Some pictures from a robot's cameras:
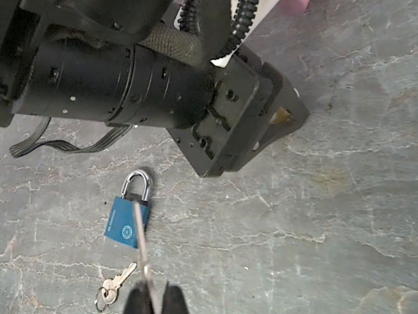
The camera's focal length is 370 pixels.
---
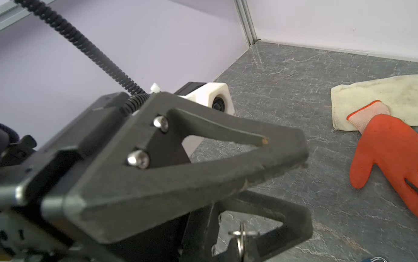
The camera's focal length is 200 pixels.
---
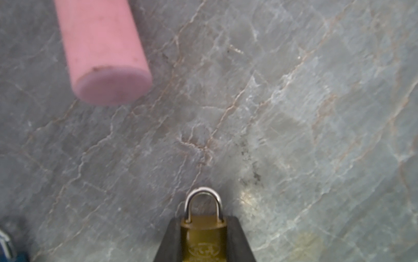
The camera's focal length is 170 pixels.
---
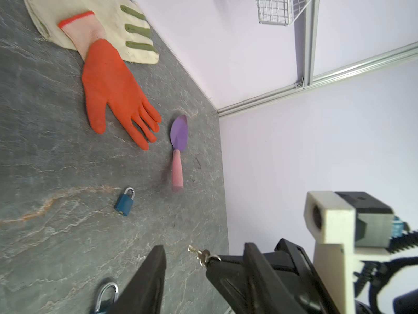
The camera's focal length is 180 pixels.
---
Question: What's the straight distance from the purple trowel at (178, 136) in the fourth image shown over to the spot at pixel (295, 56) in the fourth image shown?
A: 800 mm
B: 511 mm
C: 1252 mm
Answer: B

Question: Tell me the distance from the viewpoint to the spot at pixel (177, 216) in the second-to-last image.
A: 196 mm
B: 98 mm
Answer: B

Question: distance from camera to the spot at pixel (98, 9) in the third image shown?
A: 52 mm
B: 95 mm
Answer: A

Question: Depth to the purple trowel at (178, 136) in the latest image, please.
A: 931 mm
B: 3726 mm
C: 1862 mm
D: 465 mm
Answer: D

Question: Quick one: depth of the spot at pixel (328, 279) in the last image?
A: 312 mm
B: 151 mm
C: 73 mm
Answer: B

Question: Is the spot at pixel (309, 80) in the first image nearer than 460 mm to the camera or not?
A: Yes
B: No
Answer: A

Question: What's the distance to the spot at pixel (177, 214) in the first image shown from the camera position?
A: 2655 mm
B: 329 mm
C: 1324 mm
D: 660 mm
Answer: B

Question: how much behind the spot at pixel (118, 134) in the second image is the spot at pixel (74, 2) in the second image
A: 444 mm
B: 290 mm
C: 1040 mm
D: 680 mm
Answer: A

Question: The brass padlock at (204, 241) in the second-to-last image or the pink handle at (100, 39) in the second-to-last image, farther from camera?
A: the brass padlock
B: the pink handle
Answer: A

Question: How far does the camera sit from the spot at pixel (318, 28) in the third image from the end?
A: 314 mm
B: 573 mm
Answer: B

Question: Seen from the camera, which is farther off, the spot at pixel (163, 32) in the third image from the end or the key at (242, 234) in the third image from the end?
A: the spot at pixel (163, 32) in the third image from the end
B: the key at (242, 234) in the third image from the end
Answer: A

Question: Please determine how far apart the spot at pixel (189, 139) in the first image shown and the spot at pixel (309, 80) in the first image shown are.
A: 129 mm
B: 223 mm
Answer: A

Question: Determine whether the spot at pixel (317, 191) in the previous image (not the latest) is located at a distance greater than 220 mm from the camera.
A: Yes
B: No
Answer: B

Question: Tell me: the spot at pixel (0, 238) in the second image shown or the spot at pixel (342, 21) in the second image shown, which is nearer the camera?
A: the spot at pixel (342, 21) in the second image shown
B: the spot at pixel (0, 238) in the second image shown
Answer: B

